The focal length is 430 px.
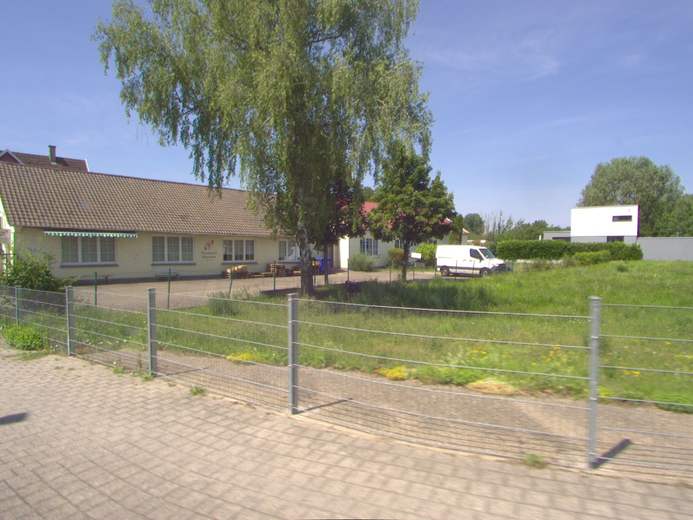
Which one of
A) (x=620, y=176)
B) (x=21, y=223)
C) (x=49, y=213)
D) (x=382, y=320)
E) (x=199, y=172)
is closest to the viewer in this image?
(x=382, y=320)

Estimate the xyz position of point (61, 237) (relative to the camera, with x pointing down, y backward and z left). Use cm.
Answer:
(-115, -2242, 1496)

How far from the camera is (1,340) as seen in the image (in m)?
8.42

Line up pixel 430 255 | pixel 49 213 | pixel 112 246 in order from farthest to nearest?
pixel 430 255 → pixel 112 246 → pixel 49 213

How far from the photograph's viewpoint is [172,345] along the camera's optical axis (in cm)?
723

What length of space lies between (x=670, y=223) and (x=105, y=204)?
70.4m

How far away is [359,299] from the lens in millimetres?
13218

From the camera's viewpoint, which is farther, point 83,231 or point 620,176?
point 620,176

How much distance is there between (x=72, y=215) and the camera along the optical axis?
23200 mm

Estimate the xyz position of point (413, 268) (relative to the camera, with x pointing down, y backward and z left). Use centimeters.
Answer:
(74, -4112, -654)

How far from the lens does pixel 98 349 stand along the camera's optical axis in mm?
7210

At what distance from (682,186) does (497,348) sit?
81182mm

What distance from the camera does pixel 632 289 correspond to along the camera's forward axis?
21754 mm

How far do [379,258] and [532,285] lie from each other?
60.7 feet

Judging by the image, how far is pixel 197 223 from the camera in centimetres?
2797

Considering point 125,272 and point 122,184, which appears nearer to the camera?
point 125,272

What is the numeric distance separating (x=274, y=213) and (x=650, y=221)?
7146 centimetres

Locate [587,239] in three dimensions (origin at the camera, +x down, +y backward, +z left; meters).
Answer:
(-2.61, -55.96, -31.77)

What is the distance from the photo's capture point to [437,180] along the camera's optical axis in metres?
25.5

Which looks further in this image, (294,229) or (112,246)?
(112,246)

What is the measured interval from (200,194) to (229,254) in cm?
503

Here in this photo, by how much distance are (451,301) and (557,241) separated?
4591cm

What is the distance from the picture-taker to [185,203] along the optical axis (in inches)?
1171
